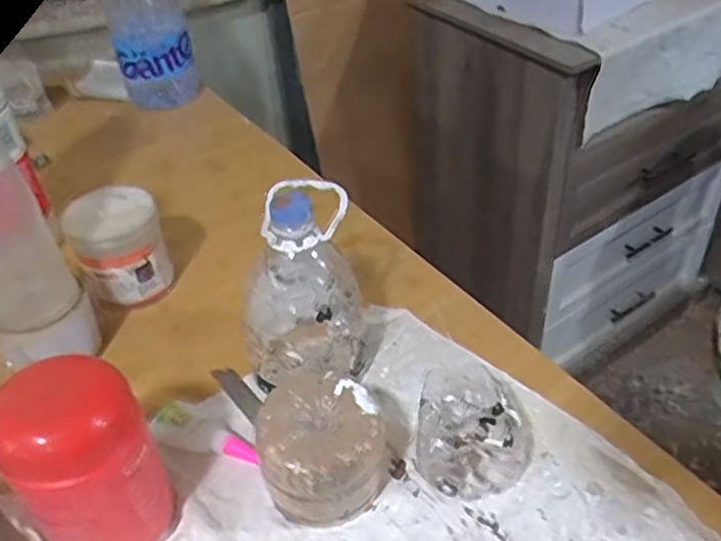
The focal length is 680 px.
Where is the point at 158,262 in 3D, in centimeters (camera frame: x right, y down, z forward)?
(-19.4, -0.7, 66.3)

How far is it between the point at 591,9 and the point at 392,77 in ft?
1.30

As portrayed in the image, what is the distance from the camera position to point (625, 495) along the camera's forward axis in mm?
482

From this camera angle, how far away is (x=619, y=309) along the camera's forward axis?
1523mm

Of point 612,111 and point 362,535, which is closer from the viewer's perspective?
point 362,535

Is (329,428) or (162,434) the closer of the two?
(329,428)

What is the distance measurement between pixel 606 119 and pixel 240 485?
0.88 m

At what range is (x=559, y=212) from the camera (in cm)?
123.0

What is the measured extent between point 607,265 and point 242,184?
2.870 ft

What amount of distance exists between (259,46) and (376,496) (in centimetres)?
99.1

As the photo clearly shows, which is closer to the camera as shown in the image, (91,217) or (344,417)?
(344,417)

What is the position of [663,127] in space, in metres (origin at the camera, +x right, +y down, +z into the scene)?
(0.555, -0.262, 1.219)

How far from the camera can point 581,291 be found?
55.41 inches

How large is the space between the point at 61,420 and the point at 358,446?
17.9 centimetres

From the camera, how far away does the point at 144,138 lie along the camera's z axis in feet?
3.07

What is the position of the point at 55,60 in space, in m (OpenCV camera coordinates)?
(-0.481, -0.332, 1.099)

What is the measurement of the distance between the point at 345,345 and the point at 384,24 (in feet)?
3.00

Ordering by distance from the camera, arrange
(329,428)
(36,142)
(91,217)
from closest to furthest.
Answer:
1. (329,428)
2. (91,217)
3. (36,142)

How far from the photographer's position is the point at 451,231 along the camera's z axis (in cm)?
148.3

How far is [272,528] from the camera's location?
48.3 cm

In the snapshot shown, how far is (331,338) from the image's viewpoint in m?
0.53

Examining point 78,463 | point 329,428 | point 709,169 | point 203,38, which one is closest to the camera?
point 78,463

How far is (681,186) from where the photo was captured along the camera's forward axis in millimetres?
1382
